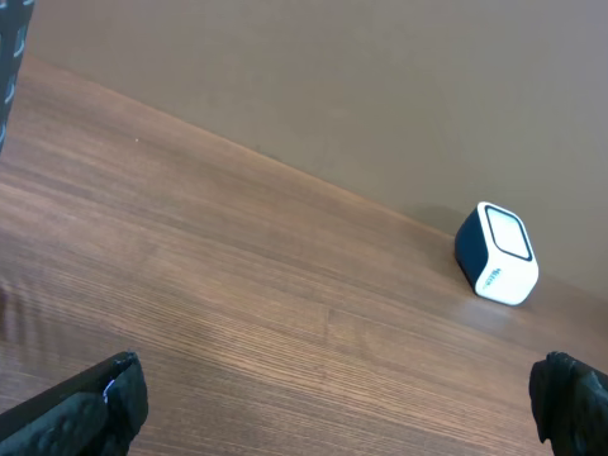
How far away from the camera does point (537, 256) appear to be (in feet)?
2.22

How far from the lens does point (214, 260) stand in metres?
0.39

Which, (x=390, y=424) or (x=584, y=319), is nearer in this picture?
(x=390, y=424)

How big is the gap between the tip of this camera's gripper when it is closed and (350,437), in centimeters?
23.0

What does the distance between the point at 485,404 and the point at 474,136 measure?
37.9 cm

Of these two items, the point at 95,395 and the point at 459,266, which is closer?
the point at 95,395

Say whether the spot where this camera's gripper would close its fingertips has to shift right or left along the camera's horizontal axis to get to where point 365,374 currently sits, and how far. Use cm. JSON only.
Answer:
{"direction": "right", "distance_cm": 4.4}

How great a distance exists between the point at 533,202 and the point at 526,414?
0.37m

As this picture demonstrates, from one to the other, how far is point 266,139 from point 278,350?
36.8 centimetres

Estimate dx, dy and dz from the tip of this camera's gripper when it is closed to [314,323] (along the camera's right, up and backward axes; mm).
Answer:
(2, -53, -278)

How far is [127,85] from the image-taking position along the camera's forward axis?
1.956ft

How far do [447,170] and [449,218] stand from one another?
3.39 inches

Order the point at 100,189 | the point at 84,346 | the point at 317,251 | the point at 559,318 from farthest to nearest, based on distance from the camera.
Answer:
the point at 559,318 > the point at 317,251 > the point at 100,189 > the point at 84,346

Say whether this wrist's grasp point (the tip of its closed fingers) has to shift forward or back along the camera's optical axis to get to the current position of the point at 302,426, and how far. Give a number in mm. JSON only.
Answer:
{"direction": "forward", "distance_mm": 191}

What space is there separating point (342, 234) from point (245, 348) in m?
0.24

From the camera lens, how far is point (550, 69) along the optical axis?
0.52 m

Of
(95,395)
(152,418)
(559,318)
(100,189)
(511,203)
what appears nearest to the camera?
(95,395)

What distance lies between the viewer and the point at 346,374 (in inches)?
13.32

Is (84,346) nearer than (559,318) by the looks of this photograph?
Yes

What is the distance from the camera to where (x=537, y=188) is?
61.4 cm

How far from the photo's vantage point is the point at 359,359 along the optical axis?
35.8 cm

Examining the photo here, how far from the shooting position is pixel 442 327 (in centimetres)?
44.5

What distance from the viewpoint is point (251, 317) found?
0.35 meters

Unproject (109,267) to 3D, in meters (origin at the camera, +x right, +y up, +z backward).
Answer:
(-0.151, -0.031, -0.337)

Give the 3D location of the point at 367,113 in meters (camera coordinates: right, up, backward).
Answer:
(0.092, 0.164, -0.583)

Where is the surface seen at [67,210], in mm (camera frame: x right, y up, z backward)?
(-201, 15, -371)

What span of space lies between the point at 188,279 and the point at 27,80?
1.188 feet
